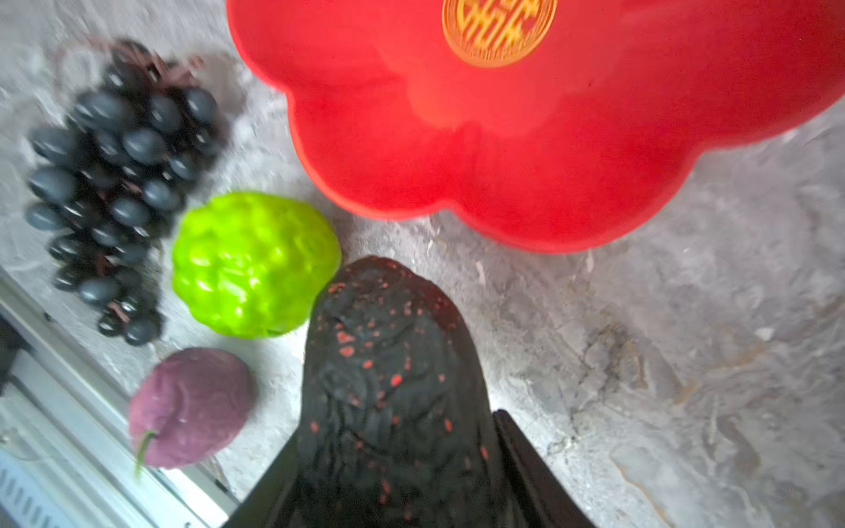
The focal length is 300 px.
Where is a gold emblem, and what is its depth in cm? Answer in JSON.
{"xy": [494, 31], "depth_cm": 16.1}
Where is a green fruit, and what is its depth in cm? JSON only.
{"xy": [256, 250], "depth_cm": 12.1}
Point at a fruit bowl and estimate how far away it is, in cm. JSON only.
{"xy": [538, 116], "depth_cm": 15.6}
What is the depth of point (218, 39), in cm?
20.1
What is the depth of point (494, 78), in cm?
16.1
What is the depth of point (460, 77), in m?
0.17
